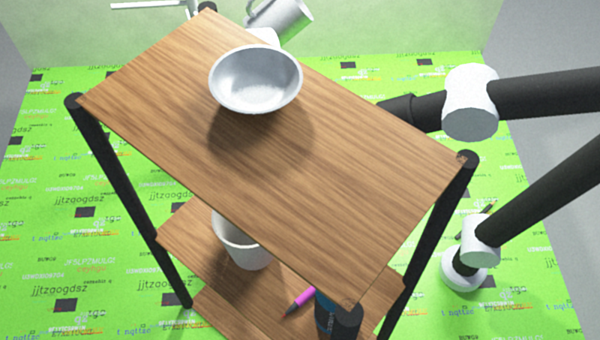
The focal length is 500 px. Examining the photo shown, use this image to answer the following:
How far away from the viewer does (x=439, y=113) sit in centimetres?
63.5

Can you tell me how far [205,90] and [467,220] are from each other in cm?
59.0

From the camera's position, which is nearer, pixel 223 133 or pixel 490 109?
pixel 223 133

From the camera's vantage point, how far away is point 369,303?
2.208 feet

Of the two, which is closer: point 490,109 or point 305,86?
point 305,86

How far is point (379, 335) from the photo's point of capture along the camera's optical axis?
90.2 centimetres

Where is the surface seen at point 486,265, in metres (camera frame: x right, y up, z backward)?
(0.330, -0.168, -0.888)

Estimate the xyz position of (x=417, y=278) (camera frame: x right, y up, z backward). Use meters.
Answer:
(0.153, -0.141, -0.655)

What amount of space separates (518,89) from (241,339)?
2.123ft

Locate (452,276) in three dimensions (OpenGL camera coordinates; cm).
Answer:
(29.5, -20.6, -96.9)

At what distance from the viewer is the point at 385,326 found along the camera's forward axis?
2.759ft

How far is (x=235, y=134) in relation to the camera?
0.465 meters

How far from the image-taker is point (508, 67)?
7.385 ft

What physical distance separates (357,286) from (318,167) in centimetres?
11.3

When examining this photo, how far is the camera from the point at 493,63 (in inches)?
89.25

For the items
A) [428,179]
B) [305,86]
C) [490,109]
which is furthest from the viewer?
[490,109]

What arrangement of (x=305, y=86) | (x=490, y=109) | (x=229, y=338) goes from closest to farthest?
1. (x=305, y=86)
2. (x=490, y=109)
3. (x=229, y=338)

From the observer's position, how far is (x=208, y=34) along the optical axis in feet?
1.776

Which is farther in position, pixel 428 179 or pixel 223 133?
pixel 223 133

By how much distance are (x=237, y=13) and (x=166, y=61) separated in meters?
0.755

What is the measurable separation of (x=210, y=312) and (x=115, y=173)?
1.535 ft

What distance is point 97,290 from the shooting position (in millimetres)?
993

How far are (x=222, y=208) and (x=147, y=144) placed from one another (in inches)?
3.92
